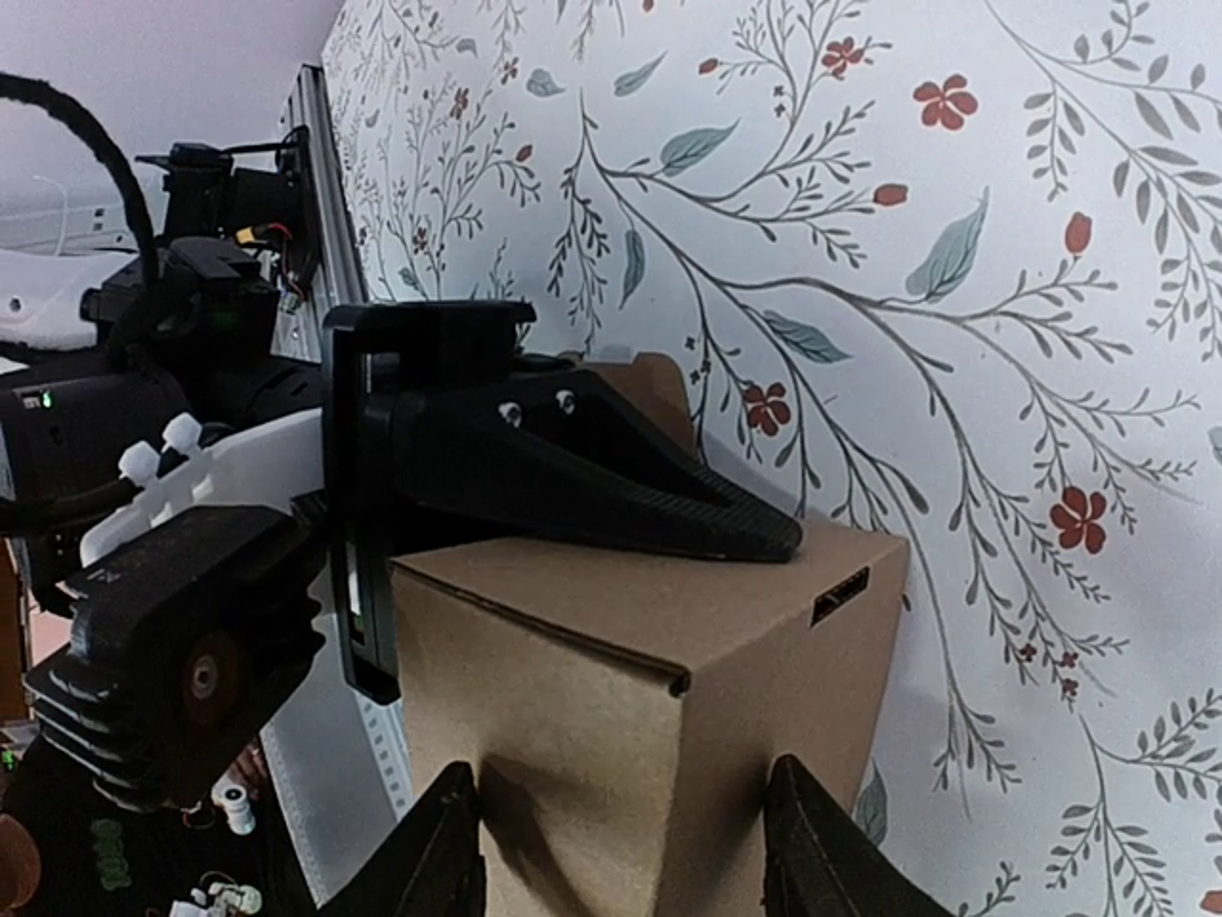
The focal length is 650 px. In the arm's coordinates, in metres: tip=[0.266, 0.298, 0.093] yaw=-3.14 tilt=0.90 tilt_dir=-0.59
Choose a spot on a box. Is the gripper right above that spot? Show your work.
Box: at (621, 696)
Where the gripper would land: (621, 791)
Offset right in the image ≈ 0.016 m
Offset up in the image ≈ 0.024 m
Image right, in the arm's axes = (cos(yaw), sin(yaw)) = (cos(-3.14), sin(-3.14)) = (-1.000, -0.002)
Image up, in the arm's axes = (-sin(yaw), cos(yaw)) = (0.002, -1.000)
Move = offset right · image right + offset up · image up = 0.016 · (-1.000, -0.002) + 0.024 · (0.002, -1.000) = (-0.016, -0.024) m
Target = tip + move = (0.266, 0.298) + (-0.016, -0.024) = (0.250, 0.274) m
Distance to move = √((-0.016)² + (-0.024)²) = 0.029 m
Lined up (within 0.02 m)? 0.029 ≥ 0.02, so no
